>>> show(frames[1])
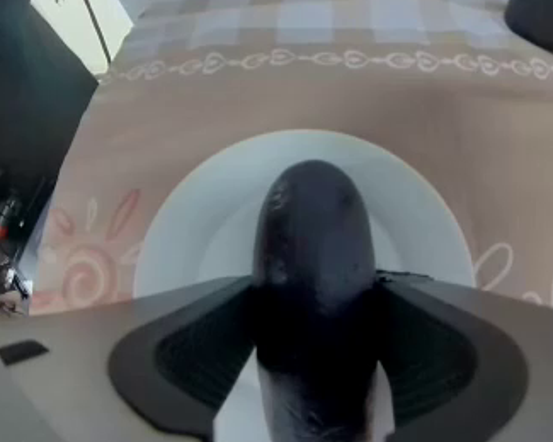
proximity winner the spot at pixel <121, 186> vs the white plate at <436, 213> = white plate at <436, 213>
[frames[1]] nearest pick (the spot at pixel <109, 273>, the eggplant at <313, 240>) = eggplant at <313, 240>
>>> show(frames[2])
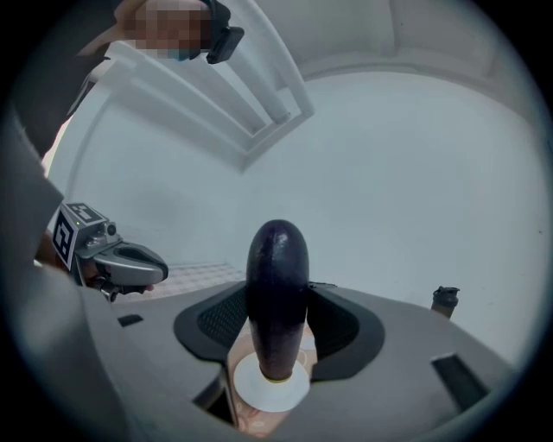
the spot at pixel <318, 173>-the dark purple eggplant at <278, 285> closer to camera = dark purple eggplant at <278, 285>
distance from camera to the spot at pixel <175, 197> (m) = 0.596
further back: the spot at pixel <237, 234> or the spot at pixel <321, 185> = spot at pixel <237, 234>
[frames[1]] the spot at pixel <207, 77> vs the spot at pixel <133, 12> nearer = spot at pixel <207, 77>
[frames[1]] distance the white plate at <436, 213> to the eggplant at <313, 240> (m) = 0.064
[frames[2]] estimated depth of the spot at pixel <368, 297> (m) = 0.063
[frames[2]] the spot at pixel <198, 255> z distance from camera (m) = 0.739
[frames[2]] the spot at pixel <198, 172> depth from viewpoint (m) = 0.684
